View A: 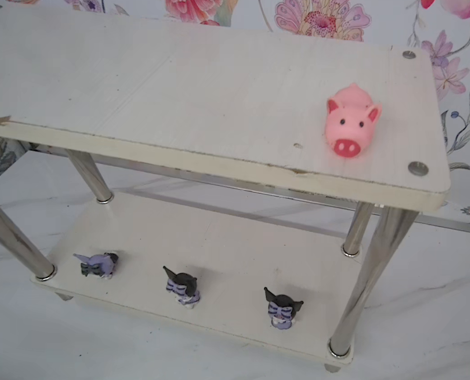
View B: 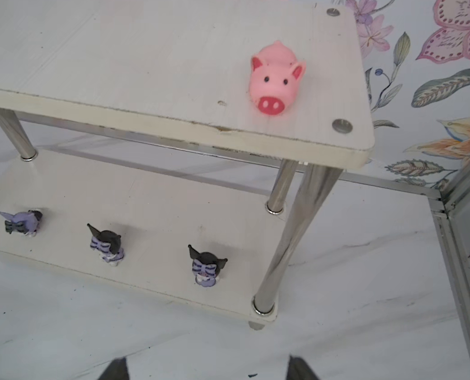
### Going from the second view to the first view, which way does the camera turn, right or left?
Left.

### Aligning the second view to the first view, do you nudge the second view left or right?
Right.

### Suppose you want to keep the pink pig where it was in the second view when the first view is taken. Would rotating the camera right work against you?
No.

